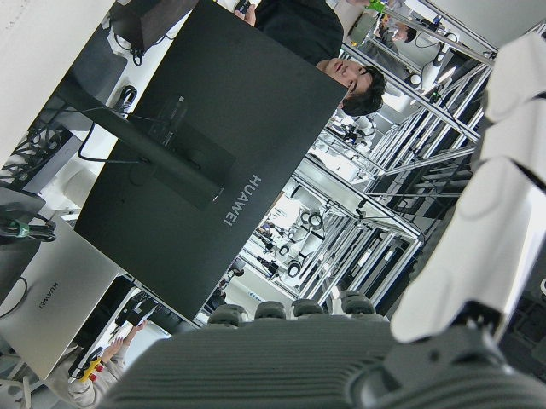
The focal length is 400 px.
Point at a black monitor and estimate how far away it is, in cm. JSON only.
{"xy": [257, 104], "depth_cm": 70.0}
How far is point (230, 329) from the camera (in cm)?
9.9
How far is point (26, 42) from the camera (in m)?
0.463
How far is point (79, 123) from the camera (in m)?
0.782
